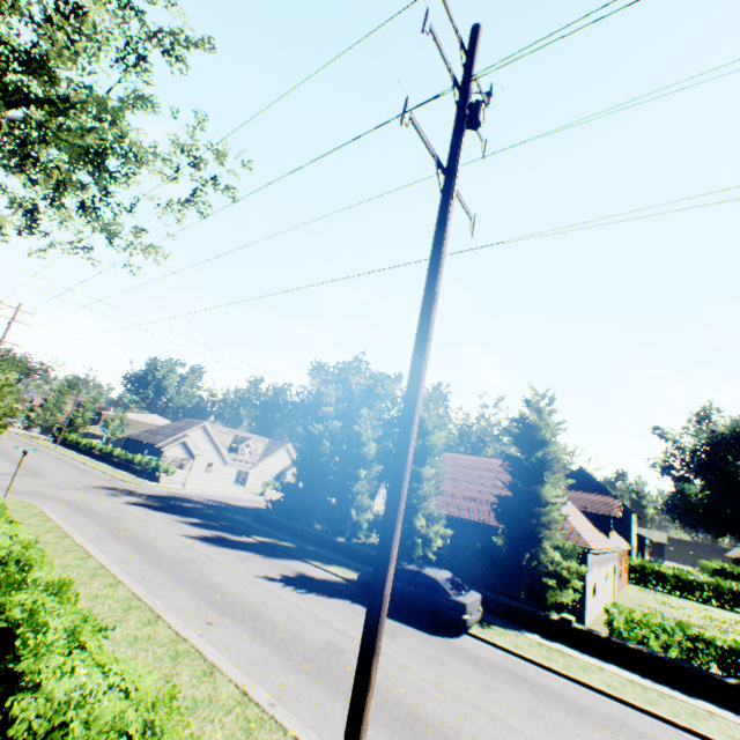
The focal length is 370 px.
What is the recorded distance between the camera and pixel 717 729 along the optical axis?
976 cm

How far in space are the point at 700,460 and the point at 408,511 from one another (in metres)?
70.5

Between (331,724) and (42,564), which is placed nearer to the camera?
(331,724)

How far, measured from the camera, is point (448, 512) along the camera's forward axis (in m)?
22.5

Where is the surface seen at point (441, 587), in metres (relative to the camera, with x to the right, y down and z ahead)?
(2.59, 7.94, 13.48)

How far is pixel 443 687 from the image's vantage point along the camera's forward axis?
9133 mm

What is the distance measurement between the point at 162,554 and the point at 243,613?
6032mm

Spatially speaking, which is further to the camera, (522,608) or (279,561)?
(279,561)

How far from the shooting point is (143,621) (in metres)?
9.07

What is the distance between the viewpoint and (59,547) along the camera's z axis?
12922 mm

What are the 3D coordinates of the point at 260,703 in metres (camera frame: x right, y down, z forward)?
(-2.05, 6.27, 6.95)

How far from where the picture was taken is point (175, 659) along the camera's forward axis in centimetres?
777

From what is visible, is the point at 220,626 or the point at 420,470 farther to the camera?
the point at 420,470

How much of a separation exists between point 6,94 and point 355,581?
2249 cm

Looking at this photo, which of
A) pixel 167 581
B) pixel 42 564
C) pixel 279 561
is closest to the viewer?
pixel 42 564

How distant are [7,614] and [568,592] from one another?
18.3 m

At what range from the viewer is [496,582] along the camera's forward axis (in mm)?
19859

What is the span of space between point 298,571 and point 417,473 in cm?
854

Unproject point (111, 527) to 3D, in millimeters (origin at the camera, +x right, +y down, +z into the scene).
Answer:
(-12026, 7345, 17219)

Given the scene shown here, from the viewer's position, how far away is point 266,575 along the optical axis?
15016 millimetres

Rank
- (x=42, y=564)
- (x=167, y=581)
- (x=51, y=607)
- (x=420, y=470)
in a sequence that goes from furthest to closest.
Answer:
(x=420, y=470) > (x=167, y=581) > (x=42, y=564) > (x=51, y=607)

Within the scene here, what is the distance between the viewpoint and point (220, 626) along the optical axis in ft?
32.5

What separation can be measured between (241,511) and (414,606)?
65.1 ft
